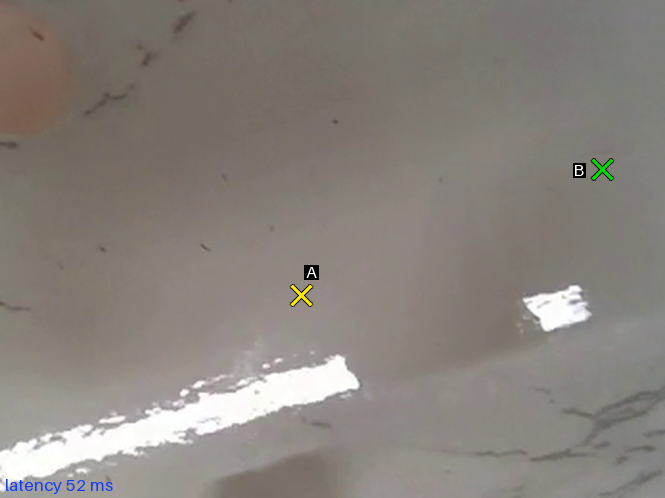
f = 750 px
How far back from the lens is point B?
roughly 105 mm
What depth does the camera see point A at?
roughly 107 mm
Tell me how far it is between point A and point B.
roughly 44 mm
